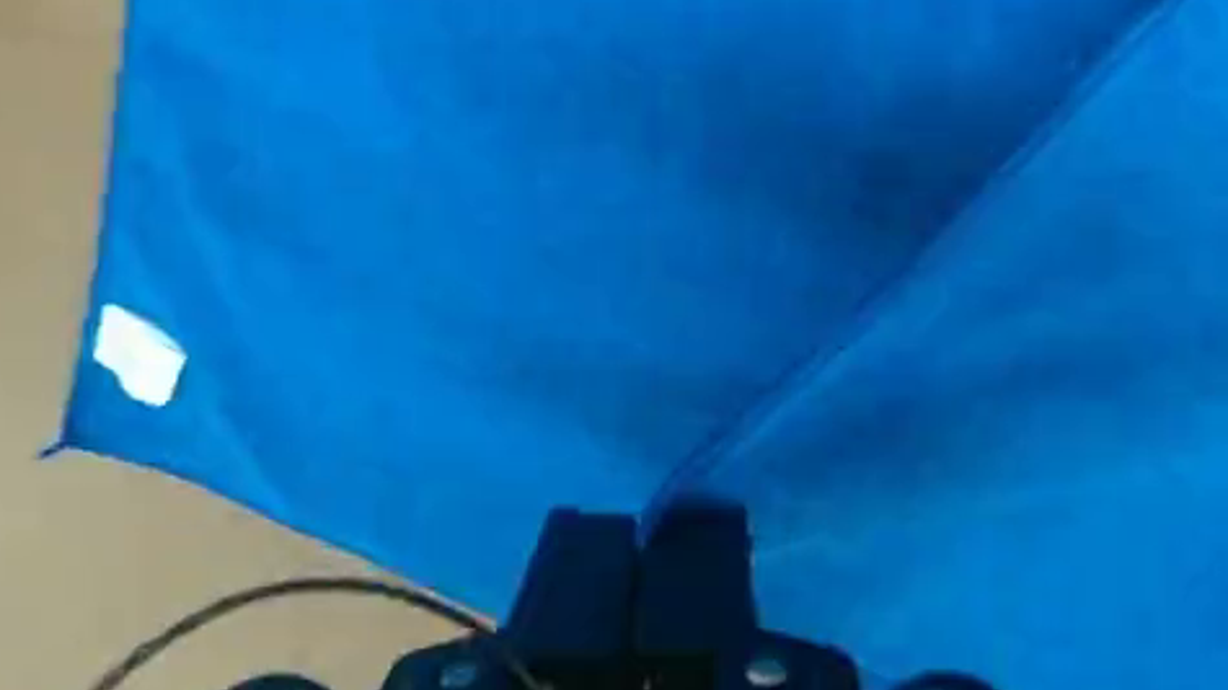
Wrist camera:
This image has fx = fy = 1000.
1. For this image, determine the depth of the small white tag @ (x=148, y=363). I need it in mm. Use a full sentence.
Along the camera's viewing axis, the small white tag @ (x=148, y=363) is 337mm out.
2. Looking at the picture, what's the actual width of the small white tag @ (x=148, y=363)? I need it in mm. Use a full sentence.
The physical width of the small white tag @ (x=148, y=363) comes out to 32mm.
